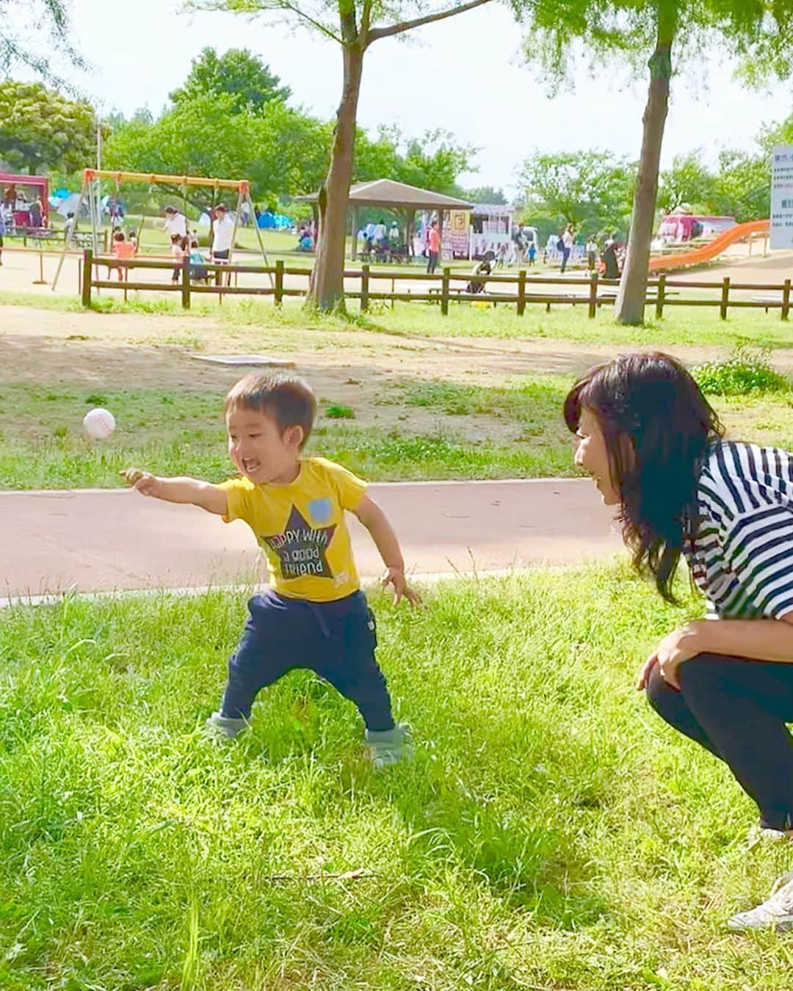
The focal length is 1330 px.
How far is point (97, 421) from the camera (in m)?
5.79
